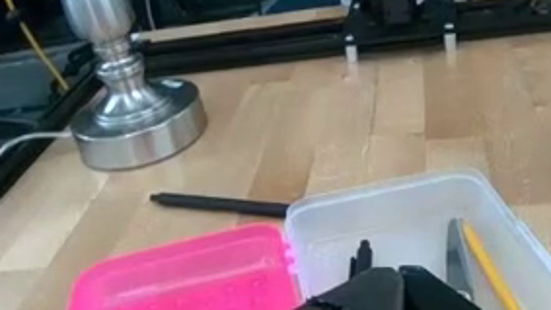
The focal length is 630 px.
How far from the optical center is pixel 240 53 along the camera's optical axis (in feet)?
2.50

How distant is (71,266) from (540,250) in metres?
0.33

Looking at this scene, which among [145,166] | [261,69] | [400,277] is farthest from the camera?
[261,69]

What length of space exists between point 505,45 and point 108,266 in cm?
47.6

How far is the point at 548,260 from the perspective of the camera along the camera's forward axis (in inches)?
12.74

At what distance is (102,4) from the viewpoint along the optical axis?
56.3cm

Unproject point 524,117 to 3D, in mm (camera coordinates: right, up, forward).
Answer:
(215, 32, 530)

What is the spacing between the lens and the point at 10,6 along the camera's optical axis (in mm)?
2119

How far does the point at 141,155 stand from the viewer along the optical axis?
59.5cm

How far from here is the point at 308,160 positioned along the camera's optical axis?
543 millimetres

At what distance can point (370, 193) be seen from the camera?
41.2 cm

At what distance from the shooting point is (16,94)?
347.6 cm

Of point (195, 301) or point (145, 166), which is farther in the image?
point (145, 166)

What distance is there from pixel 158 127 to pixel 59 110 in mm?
172

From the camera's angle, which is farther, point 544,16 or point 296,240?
point 544,16

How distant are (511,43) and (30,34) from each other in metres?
1.95

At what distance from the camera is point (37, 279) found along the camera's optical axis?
0.47m

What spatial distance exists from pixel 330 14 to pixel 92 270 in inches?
20.25

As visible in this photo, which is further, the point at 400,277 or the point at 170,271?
the point at 170,271

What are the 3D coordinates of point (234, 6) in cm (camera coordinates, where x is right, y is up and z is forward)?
(-20.8, 77.5, 339.3)

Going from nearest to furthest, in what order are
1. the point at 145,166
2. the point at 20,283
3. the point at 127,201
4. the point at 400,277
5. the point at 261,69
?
the point at 400,277, the point at 20,283, the point at 127,201, the point at 145,166, the point at 261,69

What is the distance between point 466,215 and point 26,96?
3349 mm

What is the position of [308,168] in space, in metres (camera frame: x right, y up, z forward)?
(0.029, -0.012, 0.530)
